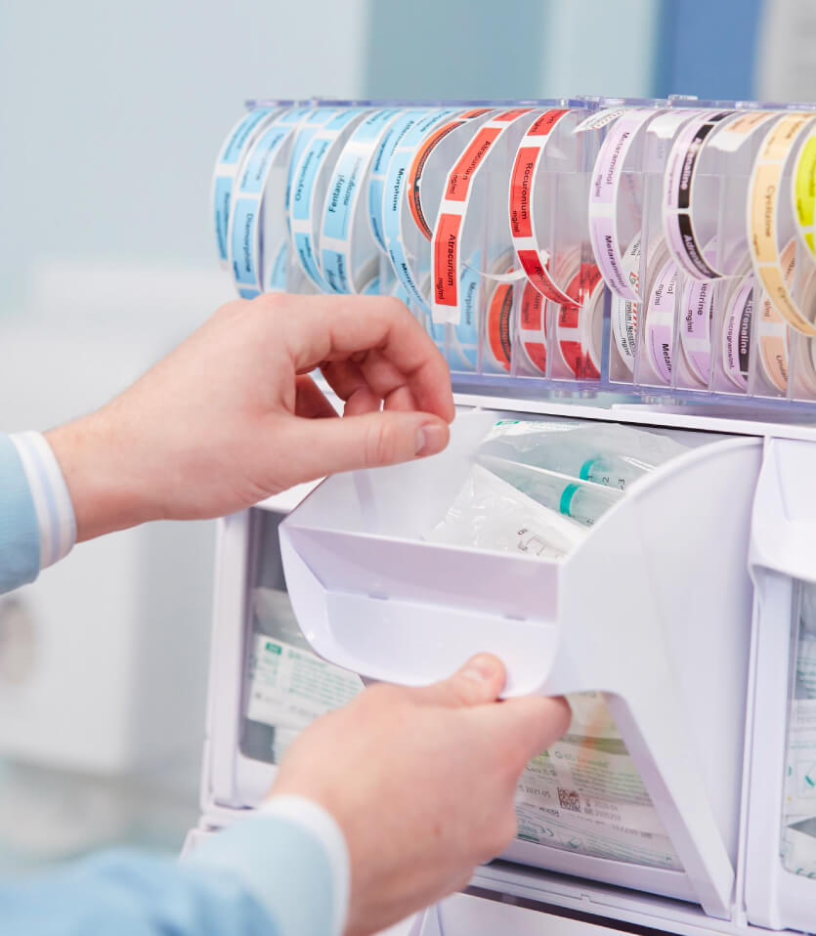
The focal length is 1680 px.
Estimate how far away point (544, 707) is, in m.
0.666
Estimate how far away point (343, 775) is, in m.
0.617
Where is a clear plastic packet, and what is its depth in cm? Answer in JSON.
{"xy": [582, 449], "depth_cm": 80.2}
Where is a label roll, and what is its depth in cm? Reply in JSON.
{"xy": [461, 213], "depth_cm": 79.0}
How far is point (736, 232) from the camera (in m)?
0.757
